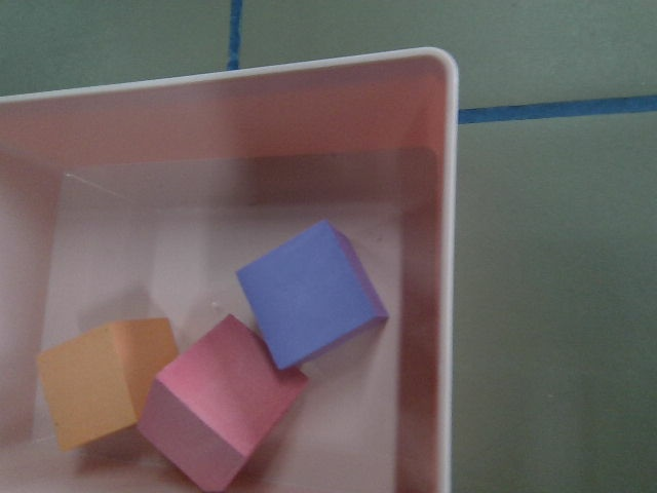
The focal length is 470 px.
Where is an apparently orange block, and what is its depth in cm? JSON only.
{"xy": [97, 375], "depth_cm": 28.6}
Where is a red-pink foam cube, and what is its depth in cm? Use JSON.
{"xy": [216, 401], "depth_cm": 24.9}
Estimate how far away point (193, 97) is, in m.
0.267
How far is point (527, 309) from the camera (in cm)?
29.0
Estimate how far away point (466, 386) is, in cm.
29.2
